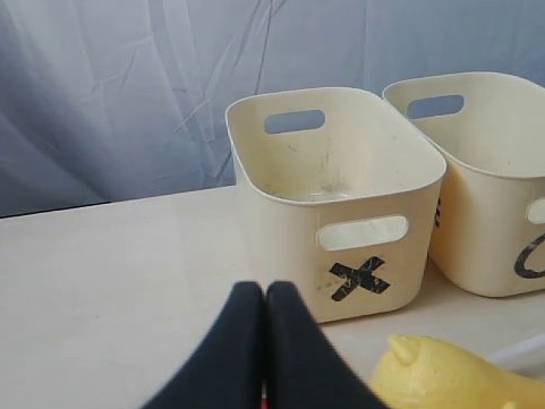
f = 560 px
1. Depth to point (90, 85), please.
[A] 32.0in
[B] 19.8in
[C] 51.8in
A
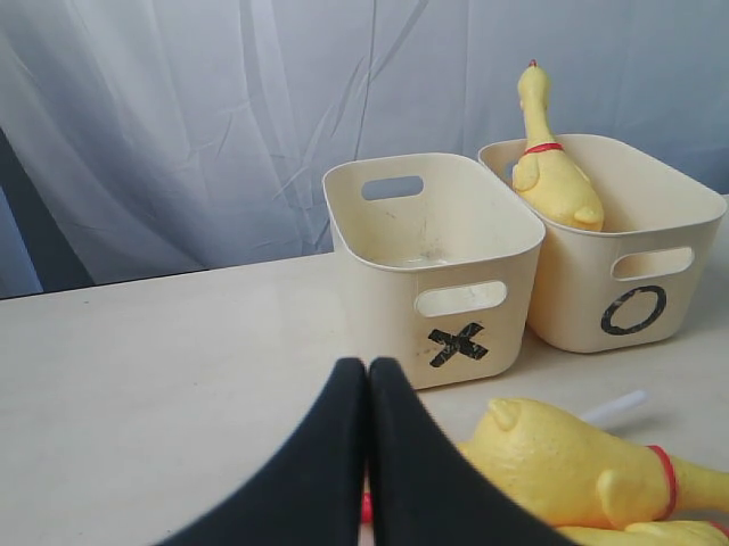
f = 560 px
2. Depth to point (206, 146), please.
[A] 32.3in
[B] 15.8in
A
